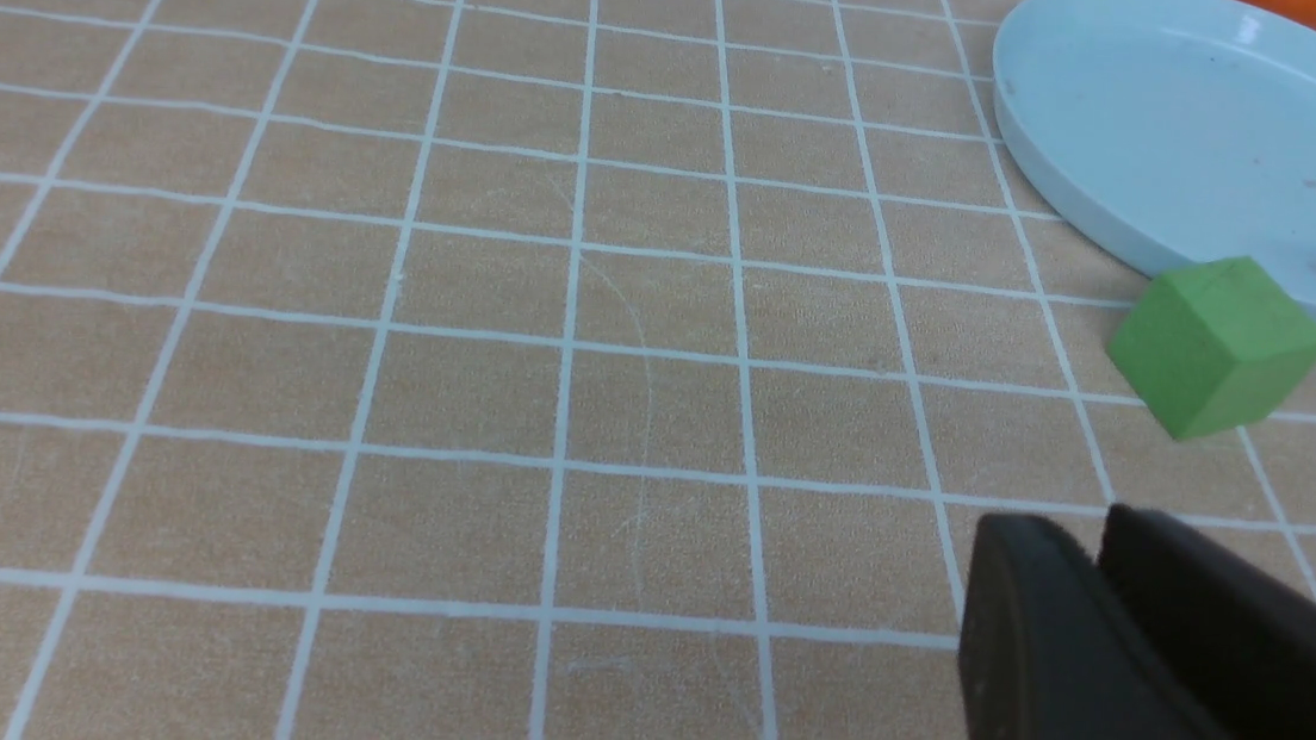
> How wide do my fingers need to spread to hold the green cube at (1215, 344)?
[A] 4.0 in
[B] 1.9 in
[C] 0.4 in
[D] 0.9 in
[B] 1.9 in
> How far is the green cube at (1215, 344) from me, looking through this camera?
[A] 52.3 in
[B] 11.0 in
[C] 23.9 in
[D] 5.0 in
[B] 11.0 in
